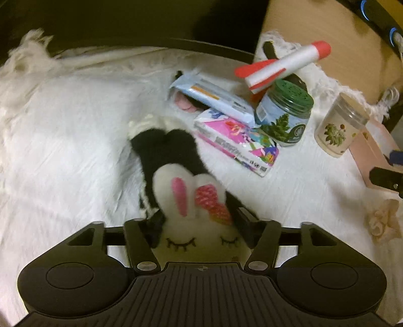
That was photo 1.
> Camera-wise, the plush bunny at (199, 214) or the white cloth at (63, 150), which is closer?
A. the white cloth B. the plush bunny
B. the plush bunny
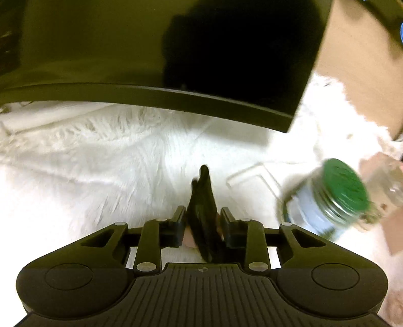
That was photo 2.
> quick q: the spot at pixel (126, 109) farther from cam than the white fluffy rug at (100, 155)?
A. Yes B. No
A. Yes
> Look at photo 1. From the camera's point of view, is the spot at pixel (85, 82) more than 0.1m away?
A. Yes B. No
A. Yes
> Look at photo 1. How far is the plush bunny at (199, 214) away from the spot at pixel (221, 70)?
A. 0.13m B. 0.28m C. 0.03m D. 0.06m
B. 0.28m
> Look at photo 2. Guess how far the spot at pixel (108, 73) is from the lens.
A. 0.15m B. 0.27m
A. 0.15m
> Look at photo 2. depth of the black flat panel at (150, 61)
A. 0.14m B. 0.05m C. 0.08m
A. 0.14m
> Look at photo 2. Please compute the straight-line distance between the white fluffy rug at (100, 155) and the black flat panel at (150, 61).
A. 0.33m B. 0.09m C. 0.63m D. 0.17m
B. 0.09m
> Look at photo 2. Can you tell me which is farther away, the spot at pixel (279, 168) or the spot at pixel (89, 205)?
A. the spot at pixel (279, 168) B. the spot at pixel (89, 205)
A. the spot at pixel (279, 168)
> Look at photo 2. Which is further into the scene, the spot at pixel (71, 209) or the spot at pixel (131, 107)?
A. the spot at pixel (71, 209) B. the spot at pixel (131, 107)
B. the spot at pixel (131, 107)
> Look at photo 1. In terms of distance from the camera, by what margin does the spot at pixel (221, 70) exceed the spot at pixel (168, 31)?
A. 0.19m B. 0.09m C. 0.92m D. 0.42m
B. 0.09m
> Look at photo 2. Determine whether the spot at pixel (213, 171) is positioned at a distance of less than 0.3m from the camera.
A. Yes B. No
A. Yes
